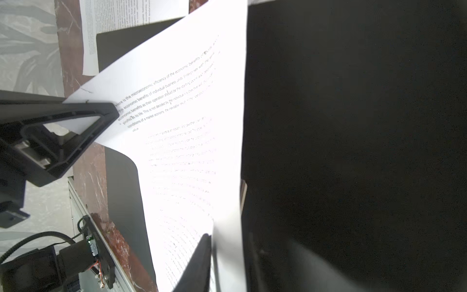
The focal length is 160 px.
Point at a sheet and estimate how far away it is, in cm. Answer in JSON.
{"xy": [174, 85], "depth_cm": 14.1}
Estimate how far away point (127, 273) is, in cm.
31.4
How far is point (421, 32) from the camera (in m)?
0.062
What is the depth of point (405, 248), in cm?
7.2
